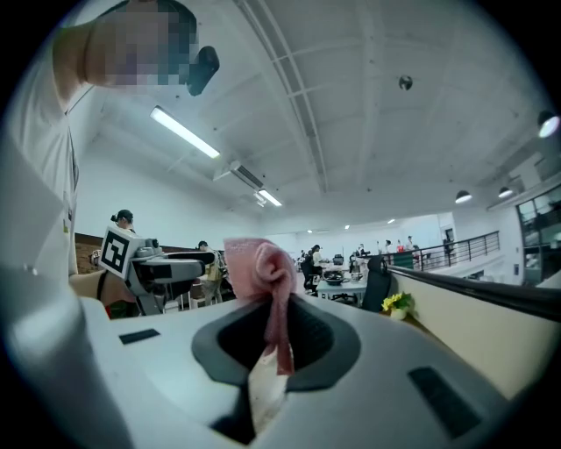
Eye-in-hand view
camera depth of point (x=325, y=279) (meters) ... 1.8
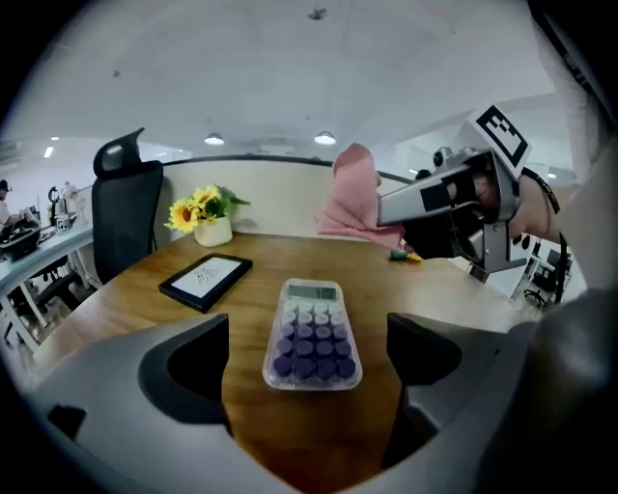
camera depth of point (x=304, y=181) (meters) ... 0.5
